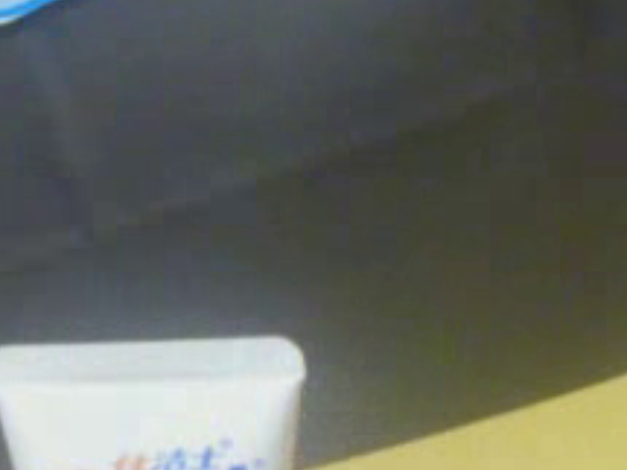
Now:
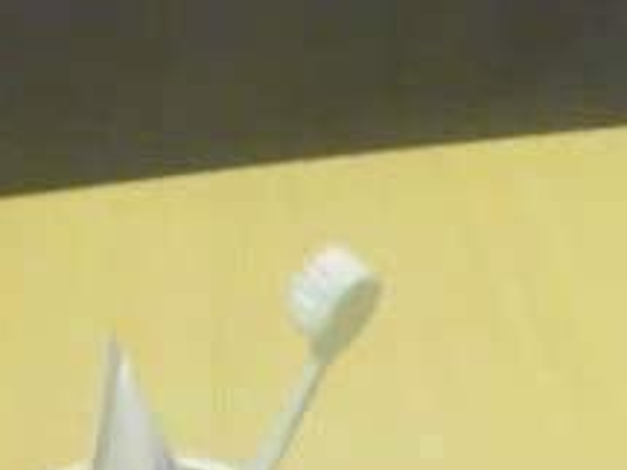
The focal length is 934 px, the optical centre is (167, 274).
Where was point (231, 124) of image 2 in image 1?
[453, 379]
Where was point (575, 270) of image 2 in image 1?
out of view
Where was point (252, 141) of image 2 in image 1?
[475, 392]
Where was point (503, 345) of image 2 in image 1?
out of view
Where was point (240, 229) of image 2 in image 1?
out of view
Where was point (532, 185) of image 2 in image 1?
out of view
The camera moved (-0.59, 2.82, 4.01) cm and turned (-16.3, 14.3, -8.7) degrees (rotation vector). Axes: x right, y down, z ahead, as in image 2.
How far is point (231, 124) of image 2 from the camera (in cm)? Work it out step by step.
Match in image 1: (453, 379)
Lens distortion: too large to triangulate
Depth by eye: about 57.6 cm
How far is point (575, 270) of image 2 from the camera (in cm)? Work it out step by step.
Match in image 1: out of view, so can't triangulate
Depth by eye: about 40.9 cm
